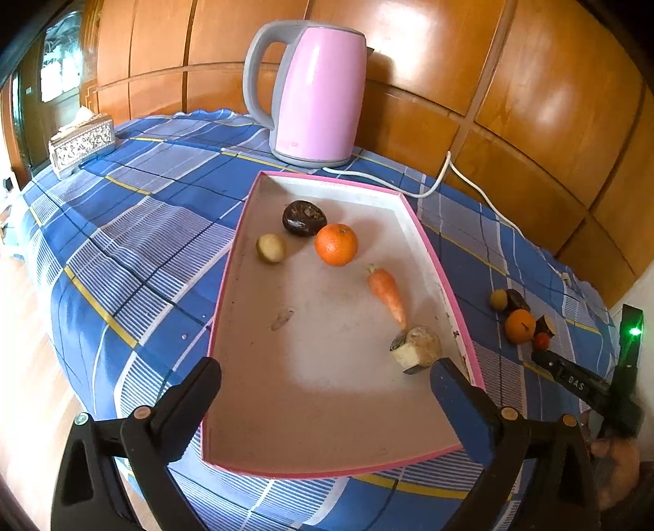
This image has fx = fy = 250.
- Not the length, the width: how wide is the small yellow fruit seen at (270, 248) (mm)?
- 25 millimeters
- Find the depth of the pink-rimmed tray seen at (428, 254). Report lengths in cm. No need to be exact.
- 24 centimeters
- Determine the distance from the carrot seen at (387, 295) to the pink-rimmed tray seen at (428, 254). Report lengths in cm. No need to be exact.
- 7 centimeters
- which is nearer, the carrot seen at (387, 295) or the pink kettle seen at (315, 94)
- the carrot
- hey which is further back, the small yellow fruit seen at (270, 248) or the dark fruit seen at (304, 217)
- the dark fruit
